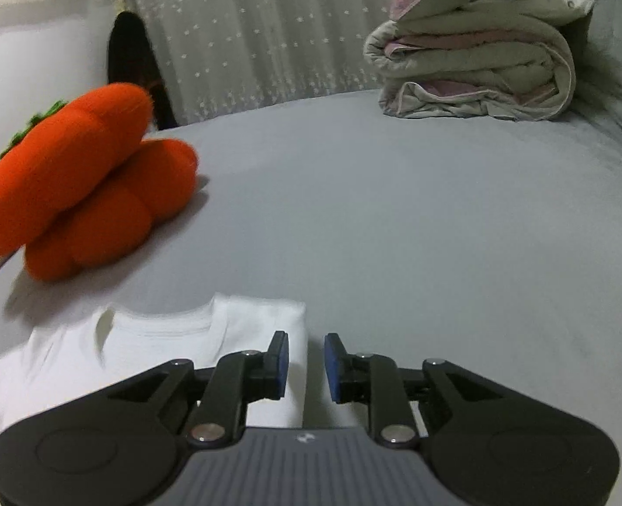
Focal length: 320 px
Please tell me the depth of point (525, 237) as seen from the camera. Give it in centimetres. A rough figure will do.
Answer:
~26 centimetres
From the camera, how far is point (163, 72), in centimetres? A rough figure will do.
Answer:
~204 centimetres
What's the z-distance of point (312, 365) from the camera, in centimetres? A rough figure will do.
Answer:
~18 centimetres
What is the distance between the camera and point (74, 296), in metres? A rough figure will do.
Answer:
~0.34 metres
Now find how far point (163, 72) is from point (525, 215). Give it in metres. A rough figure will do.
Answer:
~2.62 metres
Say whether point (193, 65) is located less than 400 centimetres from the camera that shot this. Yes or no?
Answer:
yes
